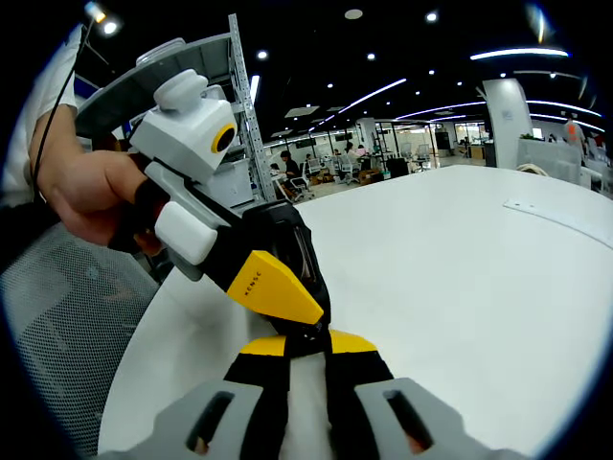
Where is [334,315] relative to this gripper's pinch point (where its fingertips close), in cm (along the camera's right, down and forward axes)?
(1.5, -0.4, 1.6)

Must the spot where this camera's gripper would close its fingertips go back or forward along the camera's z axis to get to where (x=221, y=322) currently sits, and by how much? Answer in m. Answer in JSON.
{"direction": "forward", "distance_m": 0.033}

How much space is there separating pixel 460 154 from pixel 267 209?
6.494 meters

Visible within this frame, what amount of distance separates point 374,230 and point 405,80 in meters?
5.252

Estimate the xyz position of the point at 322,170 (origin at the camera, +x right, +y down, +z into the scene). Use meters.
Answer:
(0.357, -1.844, 5.383)

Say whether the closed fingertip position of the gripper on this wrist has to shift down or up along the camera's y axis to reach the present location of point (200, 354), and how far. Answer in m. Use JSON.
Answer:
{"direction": "down", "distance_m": 0.029}

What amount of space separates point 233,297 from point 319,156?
5.713 m

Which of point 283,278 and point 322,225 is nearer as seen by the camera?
point 283,278

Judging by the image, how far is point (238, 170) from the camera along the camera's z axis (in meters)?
1.085

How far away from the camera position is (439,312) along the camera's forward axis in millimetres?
111

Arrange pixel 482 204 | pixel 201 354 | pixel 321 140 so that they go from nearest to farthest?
pixel 201 354
pixel 482 204
pixel 321 140

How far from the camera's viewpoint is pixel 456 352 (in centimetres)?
7.9

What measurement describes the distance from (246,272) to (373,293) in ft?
0.356

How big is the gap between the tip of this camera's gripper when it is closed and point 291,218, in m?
0.075

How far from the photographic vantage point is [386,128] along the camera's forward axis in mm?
4953

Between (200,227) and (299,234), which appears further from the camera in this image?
(299,234)

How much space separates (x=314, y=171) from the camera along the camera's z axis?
207.76 inches

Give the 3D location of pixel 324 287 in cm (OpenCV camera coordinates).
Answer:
(0.9, 3.2, 12.6)

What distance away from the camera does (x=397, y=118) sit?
191.57 inches

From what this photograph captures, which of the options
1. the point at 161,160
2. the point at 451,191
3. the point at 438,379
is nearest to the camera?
the point at 438,379

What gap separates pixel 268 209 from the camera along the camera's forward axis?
0.134 m

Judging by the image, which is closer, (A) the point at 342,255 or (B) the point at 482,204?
(A) the point at 342,255

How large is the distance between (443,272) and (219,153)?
0.216 metres

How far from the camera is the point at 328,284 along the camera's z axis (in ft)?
0.598

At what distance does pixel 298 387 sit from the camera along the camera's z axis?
0.090 metres

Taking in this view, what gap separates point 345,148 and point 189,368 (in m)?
5.813

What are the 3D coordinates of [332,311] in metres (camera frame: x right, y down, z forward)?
(0.018, 0.057, 0.146)
